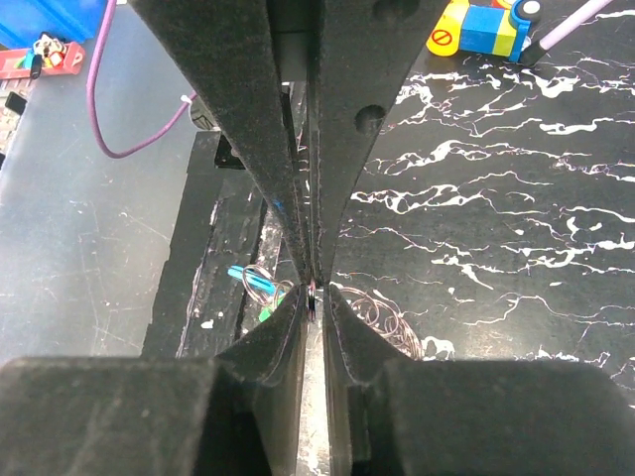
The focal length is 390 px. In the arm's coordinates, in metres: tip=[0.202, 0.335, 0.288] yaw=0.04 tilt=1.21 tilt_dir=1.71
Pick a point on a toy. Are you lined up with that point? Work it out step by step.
Toy: at (490, 30)
Going straight down, the gripper lands at: (314, 294)
Gap right in the picture ~ 0.138 m
Gap up in the picture ~ 0.322 m
Picture right, in the arm's axes = (cos(yaw), sin(yaw)) = (cos(0.04), sin(0.04)) = (0.999, 0.040)
Picture up, in the arm's axes = (-sin(yaw), cos(yaw)) = (-0.040, 0.999)
Move = gap right * picture right + gap up * picture up = 0.138 * (0.999, 0.040) + 0.322 * (-0.040, 0.999) = (0.125, 0.327) m
New position = tip + move = (0.202, 0.335) + (0.125, 0.327) = (0.327, 0.662) m
Length of the move = sqrt(0.125**2 + 0.327**2) = 0.350 m
Lined up (within 0.02 m)? 0.350 >= 0.02, so no
